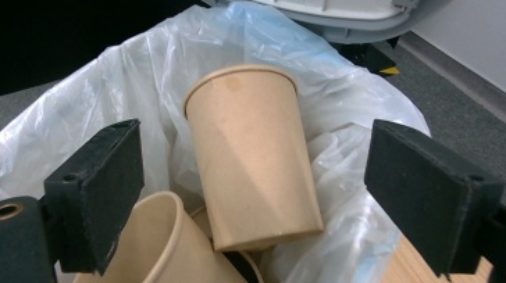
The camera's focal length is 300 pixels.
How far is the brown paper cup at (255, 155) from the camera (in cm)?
15.0
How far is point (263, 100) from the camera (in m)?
0.148
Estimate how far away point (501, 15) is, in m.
1.164
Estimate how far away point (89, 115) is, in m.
0.197
